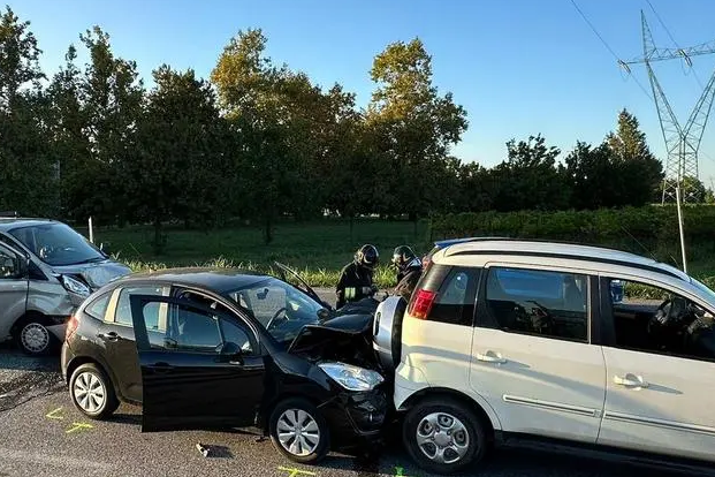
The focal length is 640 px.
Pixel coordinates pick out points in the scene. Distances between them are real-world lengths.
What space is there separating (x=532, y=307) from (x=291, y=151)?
29972 mm

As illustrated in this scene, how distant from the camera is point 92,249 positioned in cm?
970

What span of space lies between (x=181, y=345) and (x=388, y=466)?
75.9 inches

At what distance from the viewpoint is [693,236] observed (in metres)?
23.7

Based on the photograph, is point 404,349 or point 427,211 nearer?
point 404,349

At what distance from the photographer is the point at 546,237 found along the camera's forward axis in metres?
21.9

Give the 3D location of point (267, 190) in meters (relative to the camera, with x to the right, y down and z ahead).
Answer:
(-4.48, -2.37, 31.53)

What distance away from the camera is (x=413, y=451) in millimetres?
4883

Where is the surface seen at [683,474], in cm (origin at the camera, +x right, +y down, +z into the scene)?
(214, 155, 431)

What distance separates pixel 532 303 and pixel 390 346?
114 cm

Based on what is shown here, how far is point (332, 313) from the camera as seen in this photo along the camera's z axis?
620cm

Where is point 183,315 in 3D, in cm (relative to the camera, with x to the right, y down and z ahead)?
(-146, 64, 527)

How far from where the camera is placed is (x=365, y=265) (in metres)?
7.92

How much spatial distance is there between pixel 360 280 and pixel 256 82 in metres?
44.9

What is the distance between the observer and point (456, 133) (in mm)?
48038

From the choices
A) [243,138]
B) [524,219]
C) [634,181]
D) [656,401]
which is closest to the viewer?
[656,401]

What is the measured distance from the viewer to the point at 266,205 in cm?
3218

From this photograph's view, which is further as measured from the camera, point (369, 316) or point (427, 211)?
point (427, 211)

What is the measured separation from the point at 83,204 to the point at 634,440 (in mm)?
27403

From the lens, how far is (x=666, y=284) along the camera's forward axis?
4.48 metres

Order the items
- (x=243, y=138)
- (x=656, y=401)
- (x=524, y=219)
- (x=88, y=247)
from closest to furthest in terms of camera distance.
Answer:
1. (x=656, y=401)
2. (x=88, y=247)
3. (x=524, y=219)
4. (x=243, y=138)

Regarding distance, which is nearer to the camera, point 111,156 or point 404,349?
point 404,349

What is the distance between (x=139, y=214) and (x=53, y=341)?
693 inches
